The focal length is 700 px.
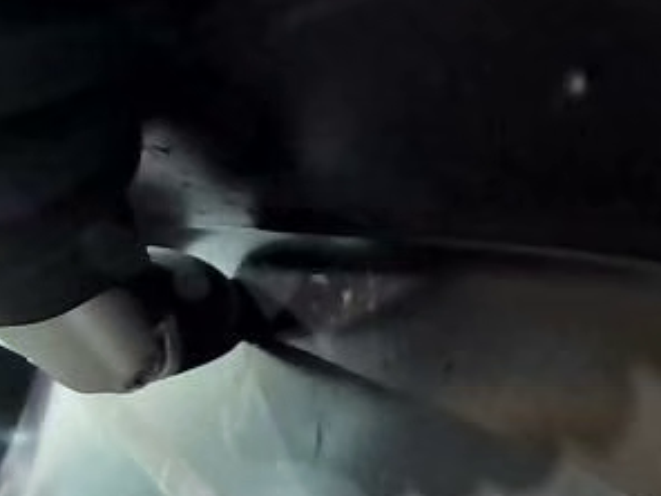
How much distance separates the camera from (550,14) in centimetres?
10.1

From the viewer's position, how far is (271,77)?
111 mm

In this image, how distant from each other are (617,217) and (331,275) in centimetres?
5.3

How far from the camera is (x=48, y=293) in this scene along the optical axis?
111 millimetres

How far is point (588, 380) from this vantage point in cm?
9.2

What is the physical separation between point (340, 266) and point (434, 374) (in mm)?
28

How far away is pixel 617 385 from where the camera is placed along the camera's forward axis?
89 mm

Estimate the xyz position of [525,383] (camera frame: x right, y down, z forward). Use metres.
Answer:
(0.028, 0.020, 0.099)

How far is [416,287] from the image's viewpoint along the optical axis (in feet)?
0.380

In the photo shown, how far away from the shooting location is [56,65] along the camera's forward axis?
8.3 centimetres

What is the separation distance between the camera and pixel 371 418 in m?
0.115

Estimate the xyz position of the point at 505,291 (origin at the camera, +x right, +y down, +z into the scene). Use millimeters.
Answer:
(27, 7, 105)

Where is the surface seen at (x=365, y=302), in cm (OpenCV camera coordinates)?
(0.6, 1.0, 12.2)

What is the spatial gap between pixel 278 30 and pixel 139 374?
0.208 ft

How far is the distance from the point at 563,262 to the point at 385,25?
0.045 metres

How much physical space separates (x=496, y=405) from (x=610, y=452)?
0.061ft

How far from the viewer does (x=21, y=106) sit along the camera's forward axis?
84 mm

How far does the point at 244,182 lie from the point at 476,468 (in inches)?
2.44
